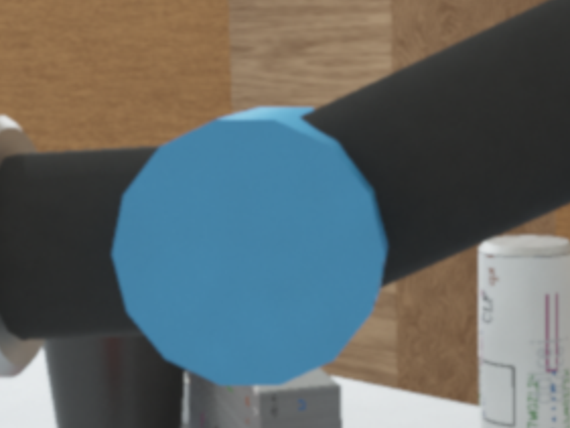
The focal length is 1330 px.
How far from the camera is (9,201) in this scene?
0.351m

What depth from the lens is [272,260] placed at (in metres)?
0.328

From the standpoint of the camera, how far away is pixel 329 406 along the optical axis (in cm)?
59.3

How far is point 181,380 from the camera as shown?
70.2cm

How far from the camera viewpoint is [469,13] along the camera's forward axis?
223.2 cm

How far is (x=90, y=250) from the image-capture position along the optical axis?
0.345m
